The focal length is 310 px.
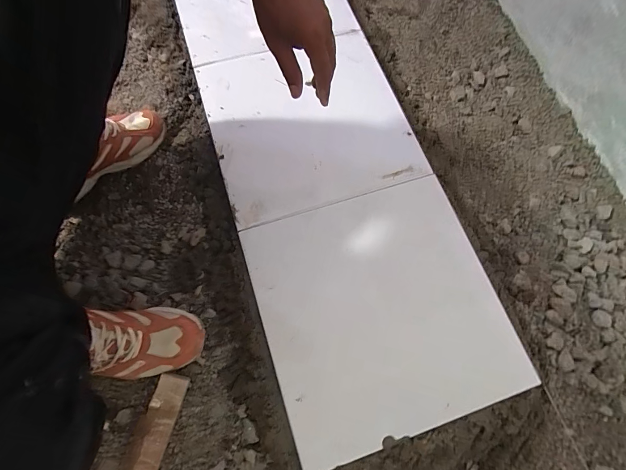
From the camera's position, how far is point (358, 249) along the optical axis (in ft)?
1.882

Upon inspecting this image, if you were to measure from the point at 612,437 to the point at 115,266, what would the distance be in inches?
37.25

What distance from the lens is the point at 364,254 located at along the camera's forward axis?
571 millimetres

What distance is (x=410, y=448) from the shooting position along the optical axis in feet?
1.541

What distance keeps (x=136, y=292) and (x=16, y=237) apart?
279mm

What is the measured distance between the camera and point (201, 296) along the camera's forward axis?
0.586 metres

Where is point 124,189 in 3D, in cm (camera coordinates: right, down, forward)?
(-39.7, -9.7, 65.3)

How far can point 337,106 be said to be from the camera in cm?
66.3

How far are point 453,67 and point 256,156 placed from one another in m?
0.577

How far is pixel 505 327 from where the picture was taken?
52.0 centimetres

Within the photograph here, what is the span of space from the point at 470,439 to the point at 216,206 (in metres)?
0.595

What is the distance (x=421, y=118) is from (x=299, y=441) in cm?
69.3

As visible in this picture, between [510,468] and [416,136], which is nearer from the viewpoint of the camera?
[510,468]

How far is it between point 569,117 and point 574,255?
1.100 ft

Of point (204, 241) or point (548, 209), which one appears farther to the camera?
point (548, 209)

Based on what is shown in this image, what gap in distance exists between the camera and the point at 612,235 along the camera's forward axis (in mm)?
660

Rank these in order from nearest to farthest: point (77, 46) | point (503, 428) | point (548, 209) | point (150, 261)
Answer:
point (77, 46) → point (503, 428) → point (150, 261) → point (548, 209)

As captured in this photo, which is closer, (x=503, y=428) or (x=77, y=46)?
(x=77, y=46)

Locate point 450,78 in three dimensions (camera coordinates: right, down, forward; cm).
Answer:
(34.7, -39.5, 78.1)

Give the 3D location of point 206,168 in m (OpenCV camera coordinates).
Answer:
(-0.223, -0.139, 0.649)

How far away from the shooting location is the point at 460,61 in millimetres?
812

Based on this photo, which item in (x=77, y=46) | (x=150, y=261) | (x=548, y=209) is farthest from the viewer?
(x=548, y=209)

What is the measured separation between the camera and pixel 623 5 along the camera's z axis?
0.595 m
